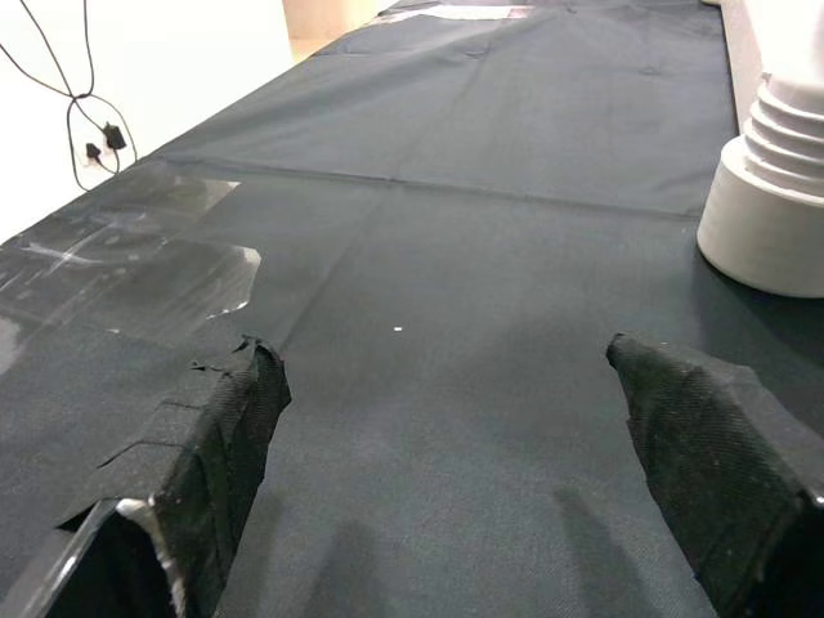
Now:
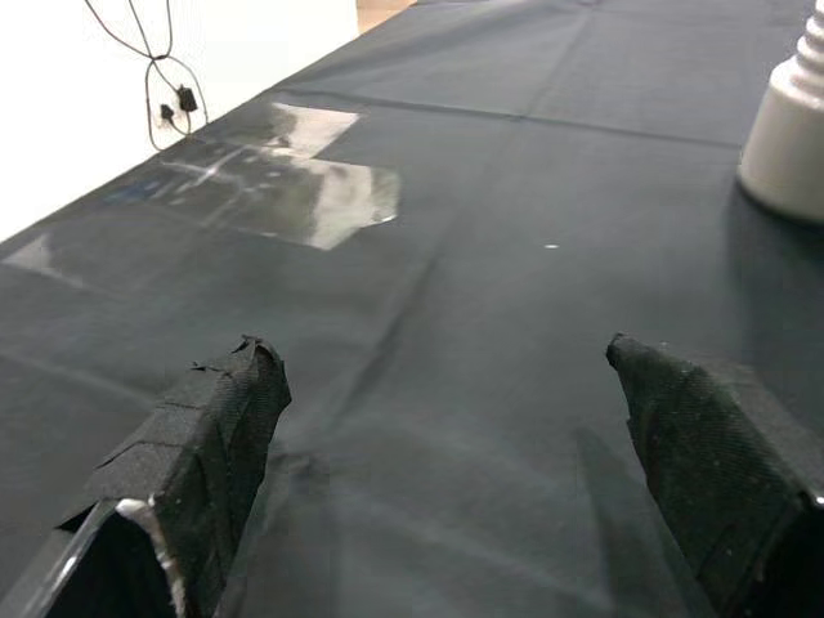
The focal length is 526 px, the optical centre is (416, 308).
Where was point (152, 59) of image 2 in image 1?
[73, 98]
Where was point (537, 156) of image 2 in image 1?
[398, 226]
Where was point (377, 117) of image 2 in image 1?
[251, 186]
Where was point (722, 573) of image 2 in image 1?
on the gripper
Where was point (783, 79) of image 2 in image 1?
moved
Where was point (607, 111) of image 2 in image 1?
[474, 171]
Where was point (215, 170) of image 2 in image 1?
[72, 255]
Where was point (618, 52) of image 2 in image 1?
[498, 104]
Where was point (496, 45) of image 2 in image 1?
[382, 100]
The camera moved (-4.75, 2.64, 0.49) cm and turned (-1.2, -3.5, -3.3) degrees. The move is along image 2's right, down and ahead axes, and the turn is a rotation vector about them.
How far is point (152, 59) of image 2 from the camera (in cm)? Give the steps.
In image 1: (73, 98)
Lens distortion: small
With the camera's turn undone = (73, 98) rotated by (1.2, 3.5, 3.3) degrees = (127, 75)
Disparity in x = 127 - 152 = -25 px
Pixels from centre = 127 - 416 = -289 px
Depth = (focal length * move right - pixels from centre * move ahead) / disparity = (526 * (-4.75) - (-289) * 0.49) / (-25) = (-2498.5 - (-141.61)) / (-25) = -2356.89 / (-25) = 94.3 cm
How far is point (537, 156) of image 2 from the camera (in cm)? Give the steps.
In image 1: (398, 226)
Lens distortion: small
With the camera's turn undone = (398, 226) rotated by (1.2, 3.5, 3.3) degrees = (435, 215)
Disparity in x = 435 - 537 = -102 px
Pixels from centre = 435 - 416 = 19 px
Depth = (focal length * move right - pixels from centre * move ahead) / disparity = (526 * (-4.75) - 19 * 0.49) / (-102) = (-2498.5 - 9.31) / (-102) = -2507.81 / (-102) = 24.6 cm
